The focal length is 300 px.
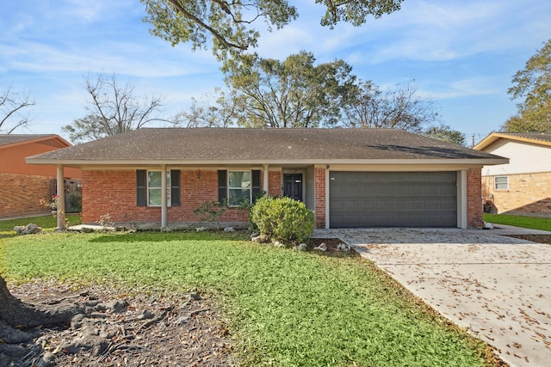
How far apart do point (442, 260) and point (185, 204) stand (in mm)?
8767

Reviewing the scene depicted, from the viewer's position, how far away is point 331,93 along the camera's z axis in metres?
25.8

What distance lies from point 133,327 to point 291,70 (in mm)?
25270

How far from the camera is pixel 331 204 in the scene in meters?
10.9

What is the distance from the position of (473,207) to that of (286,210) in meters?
7.59

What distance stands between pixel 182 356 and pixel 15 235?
1029 cm

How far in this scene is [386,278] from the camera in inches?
209

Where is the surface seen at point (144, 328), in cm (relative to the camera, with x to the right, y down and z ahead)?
(-140, 155, 316)

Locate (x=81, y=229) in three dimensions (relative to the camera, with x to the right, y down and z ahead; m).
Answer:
(-6.62, 1.58, 10.09)

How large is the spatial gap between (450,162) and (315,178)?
4.50 metres

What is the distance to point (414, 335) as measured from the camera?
321 cm

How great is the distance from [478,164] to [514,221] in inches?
229

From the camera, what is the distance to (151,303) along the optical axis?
3828 millimetres

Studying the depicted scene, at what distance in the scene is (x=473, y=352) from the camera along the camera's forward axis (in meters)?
2.95

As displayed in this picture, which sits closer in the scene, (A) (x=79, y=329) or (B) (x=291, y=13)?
(A) (x=79, y=329)

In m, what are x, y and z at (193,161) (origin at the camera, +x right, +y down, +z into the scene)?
(-2.71, -0.74, 9.74)

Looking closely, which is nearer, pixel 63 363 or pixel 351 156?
pixel 63 363

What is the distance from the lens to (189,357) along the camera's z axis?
271 centimetres

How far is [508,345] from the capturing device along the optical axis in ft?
10.3

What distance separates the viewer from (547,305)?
13.6 ft

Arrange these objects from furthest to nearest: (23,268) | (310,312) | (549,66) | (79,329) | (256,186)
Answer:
(549,66) > (256,186) > (23,268) > (310,312) > (79,329)

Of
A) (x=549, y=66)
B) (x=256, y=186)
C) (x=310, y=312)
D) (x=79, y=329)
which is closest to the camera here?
(x=79, y=329)

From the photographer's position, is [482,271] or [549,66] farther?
[549,66]
